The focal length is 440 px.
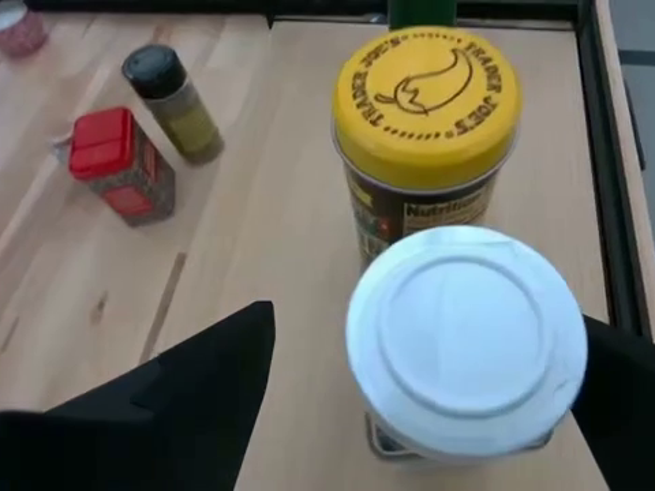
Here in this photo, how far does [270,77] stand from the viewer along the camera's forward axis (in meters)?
0.28

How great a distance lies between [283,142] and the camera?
0.25 meters

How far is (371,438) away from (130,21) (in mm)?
608

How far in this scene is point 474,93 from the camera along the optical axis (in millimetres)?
104

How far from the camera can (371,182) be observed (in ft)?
0.37

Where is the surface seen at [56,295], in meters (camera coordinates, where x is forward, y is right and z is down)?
(0.403, -0.231, 0.043)

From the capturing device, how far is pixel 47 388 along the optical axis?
0.36 meters

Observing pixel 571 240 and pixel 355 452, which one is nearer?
pixel 355 452

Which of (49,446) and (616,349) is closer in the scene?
(49,446)

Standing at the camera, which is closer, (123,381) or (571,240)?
(123,381)

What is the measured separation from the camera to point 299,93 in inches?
10.57

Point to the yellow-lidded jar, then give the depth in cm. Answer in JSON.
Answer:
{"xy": [423, 130], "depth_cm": 10.2}

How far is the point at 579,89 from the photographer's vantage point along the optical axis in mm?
241

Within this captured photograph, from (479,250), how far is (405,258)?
0.048 feet

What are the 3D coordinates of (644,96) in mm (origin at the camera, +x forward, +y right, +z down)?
(1283, 990, -468)

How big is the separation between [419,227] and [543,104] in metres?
0.17

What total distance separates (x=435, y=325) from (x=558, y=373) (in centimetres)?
2.3

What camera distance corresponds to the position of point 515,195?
0.697 ft
